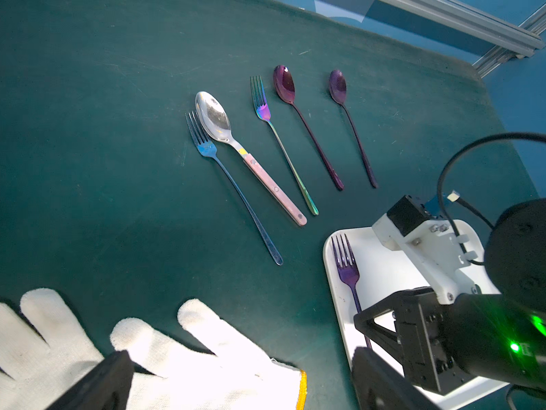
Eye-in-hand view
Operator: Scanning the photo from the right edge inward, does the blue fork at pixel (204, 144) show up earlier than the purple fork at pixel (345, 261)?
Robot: no
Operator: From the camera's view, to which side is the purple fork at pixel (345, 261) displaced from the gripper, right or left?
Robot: right
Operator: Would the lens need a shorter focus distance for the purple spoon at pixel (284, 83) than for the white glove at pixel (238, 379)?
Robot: no
